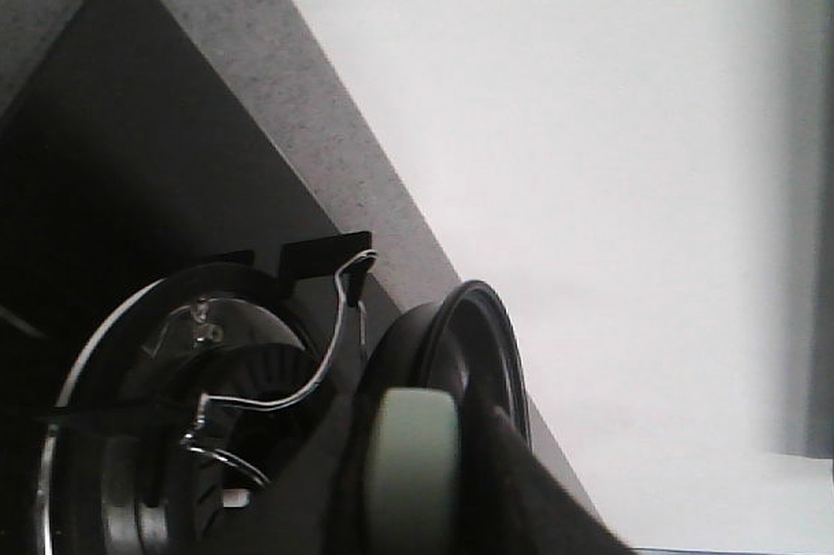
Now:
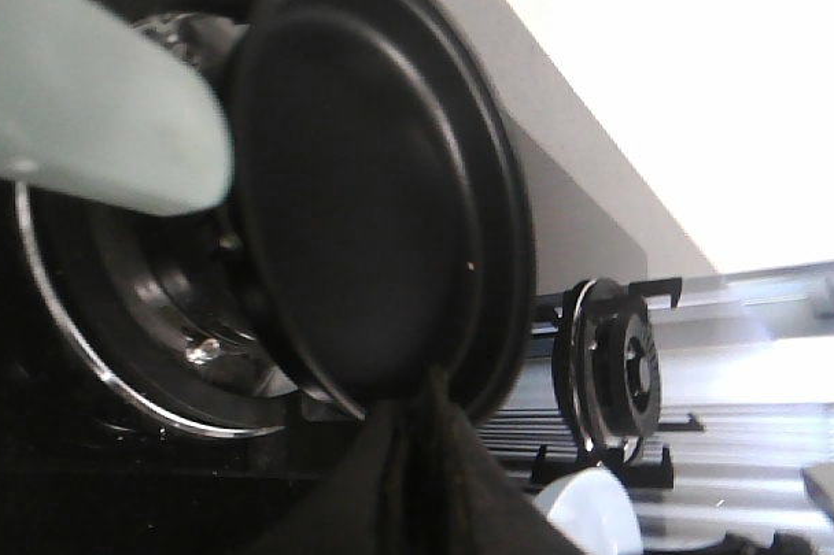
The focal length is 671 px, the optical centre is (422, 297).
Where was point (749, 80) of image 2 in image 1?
[659, 385]
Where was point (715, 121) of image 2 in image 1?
[627, 411]
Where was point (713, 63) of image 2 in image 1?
[630, 367]
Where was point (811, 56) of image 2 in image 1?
[711, 378]
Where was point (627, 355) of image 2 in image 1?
out of view
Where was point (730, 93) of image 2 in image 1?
[642, 392]
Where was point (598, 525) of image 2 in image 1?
out of view
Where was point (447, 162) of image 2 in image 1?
hidden
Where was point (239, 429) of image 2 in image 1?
out of view
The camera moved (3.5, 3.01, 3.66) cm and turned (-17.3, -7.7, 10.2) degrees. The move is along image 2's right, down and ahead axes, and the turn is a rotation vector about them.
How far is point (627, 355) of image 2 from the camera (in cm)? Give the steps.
In image 1: out of view, so can't triangulate
Depth by eye ≈ 58.4 cm
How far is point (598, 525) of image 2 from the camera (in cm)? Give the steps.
In image 1: out of view, so can't triangulate
Depth by eye ≈ 40.6 cm
